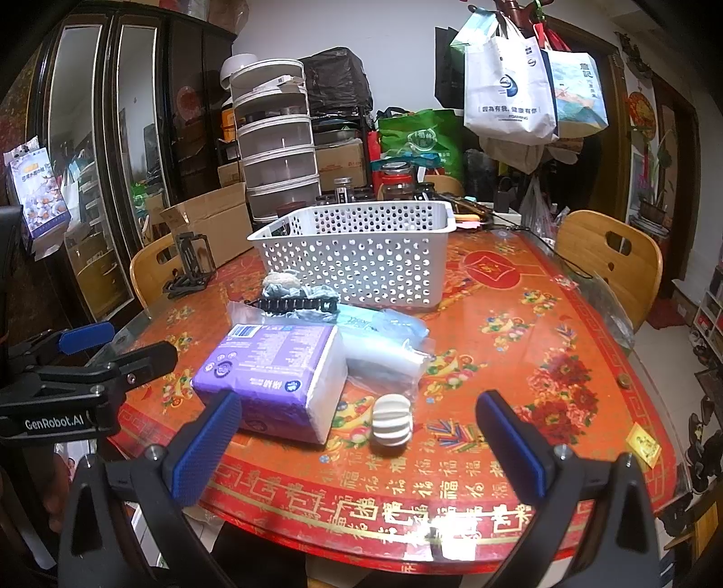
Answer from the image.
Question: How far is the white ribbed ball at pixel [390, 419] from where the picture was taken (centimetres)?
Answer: 20.7 centimetres.

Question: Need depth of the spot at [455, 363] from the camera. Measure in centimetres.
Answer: 30.2 centimetres.

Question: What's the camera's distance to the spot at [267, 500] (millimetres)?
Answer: 188 millimetres.

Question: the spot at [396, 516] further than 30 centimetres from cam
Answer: Nope.

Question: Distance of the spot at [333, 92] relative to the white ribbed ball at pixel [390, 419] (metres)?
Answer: 1.291 metres.

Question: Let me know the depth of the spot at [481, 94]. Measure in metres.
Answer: 0.603 metres.

